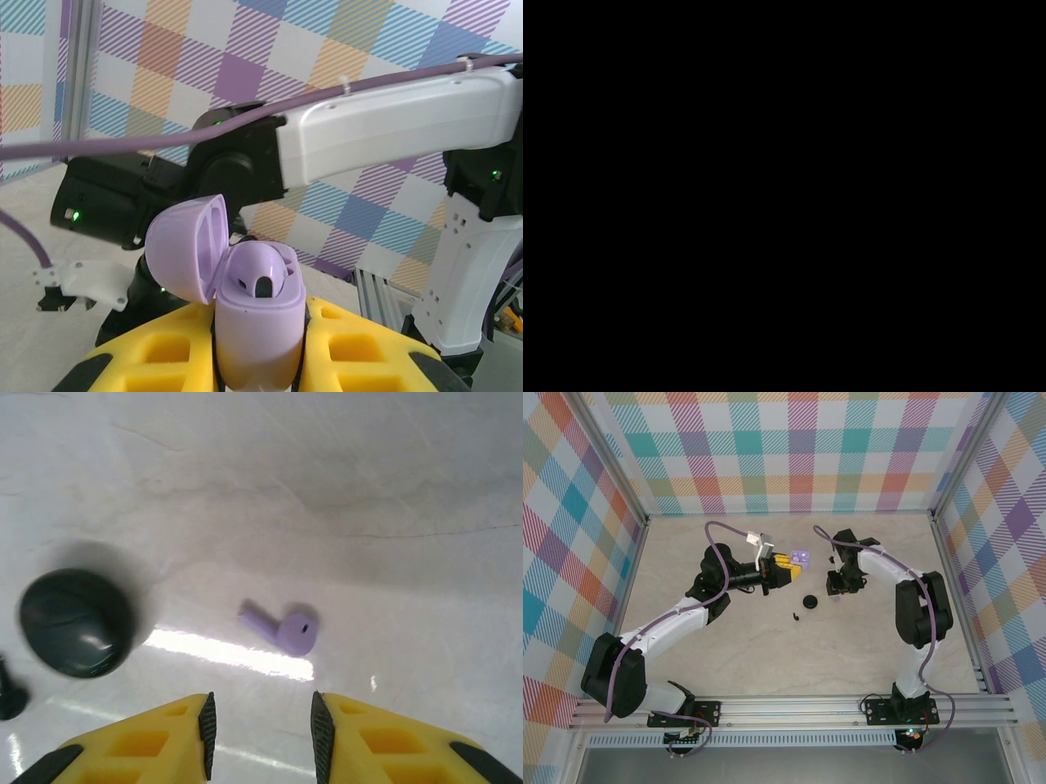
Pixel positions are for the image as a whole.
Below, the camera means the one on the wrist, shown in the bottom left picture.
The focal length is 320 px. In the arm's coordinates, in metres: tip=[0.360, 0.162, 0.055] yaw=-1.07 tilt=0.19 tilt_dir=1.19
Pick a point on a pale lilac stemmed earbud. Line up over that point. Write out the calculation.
Pale lilac stemmed earbud: at (282, 630)
Going straight down, the gripper lands at: (275, 638)
Offset right in the picture ≈ 0.003 m
Offset up in the picture ≈ 0.004 m
Picture right, in the arm's axes = (cos(yaw), sin(yaw)) = (cos(-1.07), sin(-1.07)) = (0.480, -0.877)
Picture up, in the arm's axes = (-sin(yaw), cos(yaw)) = (0.877, 0.480)
Move = offset right * picture right + offset up * picture up = 0.003 * (0.480, -0.877) + 0.004 * (0.877, 0.480) = (0.005, -0.001) m
Target = tip + move = (0.360, 0.162) + (0.005, -0.001) = (0.365, 0.161) m
Distance to move = sqrt(0.005^2 + (-0.001)^2) = 0.005 m
Already lined up (within 0.02 m)? 0.005 < 0.02, so yes
